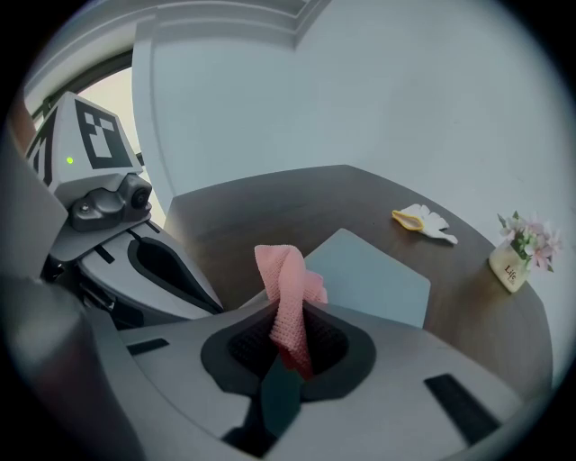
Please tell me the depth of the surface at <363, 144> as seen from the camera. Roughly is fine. 0.56 m.
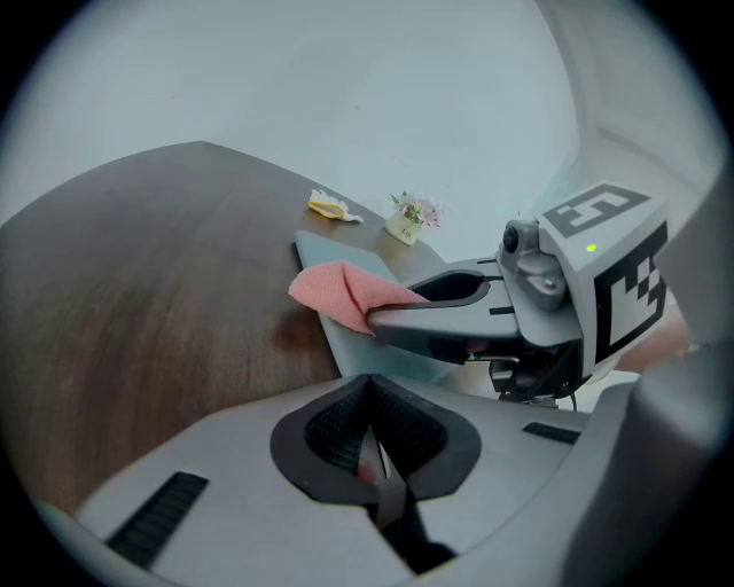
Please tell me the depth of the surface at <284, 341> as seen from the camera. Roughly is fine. 0.12 m.
